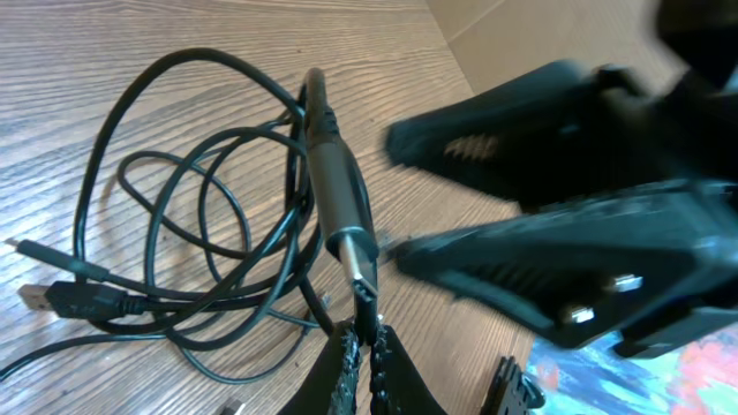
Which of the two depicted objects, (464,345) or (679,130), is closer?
(679,130)

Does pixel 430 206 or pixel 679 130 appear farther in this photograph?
pixel 430 206

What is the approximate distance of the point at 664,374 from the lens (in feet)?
2.76

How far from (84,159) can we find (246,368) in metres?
0.19

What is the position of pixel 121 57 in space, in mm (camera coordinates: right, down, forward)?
(-203, -124, 304)

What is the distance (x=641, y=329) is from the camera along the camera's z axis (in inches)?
4.77

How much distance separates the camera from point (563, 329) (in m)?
0.12

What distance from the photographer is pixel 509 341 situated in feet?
1.95

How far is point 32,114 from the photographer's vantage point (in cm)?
24.9

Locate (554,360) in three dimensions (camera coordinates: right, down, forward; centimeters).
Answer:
(49.5, 41.0, 100.1)

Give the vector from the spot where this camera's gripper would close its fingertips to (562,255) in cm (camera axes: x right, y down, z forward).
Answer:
(5.3, -2.1, 0.5)

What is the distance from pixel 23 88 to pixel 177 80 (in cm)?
10.7

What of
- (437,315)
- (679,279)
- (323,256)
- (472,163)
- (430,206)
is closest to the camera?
(679,279)

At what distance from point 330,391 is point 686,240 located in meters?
0.09

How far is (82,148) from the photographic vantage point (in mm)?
263

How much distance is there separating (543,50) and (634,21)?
146 mm

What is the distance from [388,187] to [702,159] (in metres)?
0.39

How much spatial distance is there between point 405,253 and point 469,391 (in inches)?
18.04

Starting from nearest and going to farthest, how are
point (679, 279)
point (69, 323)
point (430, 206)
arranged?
point (679, 279) → point (69, 323) → point (430, 206)

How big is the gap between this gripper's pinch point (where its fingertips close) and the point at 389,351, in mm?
22

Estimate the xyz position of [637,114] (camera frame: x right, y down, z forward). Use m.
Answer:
(0.092, -0.032, 0.128)

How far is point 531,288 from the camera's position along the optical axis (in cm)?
12.2

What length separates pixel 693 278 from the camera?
96 mm

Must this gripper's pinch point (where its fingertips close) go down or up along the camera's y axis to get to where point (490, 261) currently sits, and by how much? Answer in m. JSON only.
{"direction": "up", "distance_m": 0.019}

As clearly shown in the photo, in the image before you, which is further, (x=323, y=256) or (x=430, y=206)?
(x=430, y=206)

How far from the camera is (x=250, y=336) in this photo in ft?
1.00

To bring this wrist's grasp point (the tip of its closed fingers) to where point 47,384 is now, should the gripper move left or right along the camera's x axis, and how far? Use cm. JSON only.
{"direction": "left", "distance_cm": 18.4}
